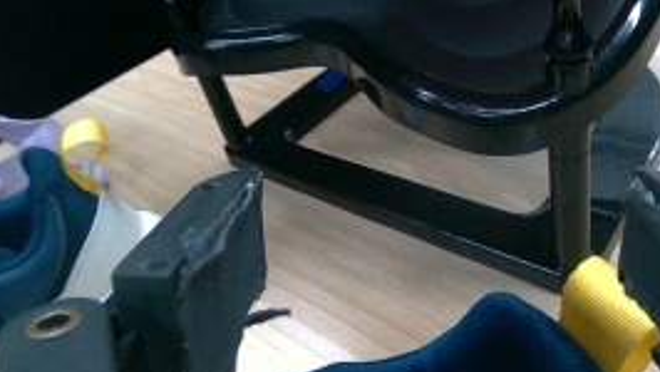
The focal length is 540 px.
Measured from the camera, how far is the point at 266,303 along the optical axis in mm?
289

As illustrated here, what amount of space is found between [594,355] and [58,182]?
0.230 meters

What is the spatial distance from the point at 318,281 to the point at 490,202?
105mm

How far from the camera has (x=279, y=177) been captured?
362 mm

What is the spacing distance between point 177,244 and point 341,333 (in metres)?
0.197

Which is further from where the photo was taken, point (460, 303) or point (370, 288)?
point (370, 288)

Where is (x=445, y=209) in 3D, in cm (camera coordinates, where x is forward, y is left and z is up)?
(28.8, -6.3, -1.3)

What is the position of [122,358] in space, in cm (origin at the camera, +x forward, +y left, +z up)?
(6.8, 2.4, -2.0)

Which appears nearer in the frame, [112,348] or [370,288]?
[112,348]

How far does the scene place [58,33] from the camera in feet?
3.798

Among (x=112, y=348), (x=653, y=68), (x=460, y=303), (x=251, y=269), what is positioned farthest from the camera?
(x=653, y=68)

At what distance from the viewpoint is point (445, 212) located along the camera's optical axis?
28.6cm

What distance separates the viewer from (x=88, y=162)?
0.265 metres

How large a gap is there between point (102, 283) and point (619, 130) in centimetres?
28.4

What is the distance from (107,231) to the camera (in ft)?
0.882

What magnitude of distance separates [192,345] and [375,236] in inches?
9.21

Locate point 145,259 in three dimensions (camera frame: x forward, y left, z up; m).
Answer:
(0.073, 0.023, -0.009)

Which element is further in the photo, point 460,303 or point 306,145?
point 306,145

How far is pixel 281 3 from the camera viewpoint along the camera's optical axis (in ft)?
1.000

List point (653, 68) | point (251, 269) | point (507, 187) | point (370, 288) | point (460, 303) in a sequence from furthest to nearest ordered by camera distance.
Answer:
point (653, 68) > point (507, 187) > point (370, 288) > point (460, 303) > point (251, 269)

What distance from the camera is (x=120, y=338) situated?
0.236 feet

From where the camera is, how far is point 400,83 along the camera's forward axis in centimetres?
21.2

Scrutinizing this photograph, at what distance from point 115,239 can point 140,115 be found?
265 mm
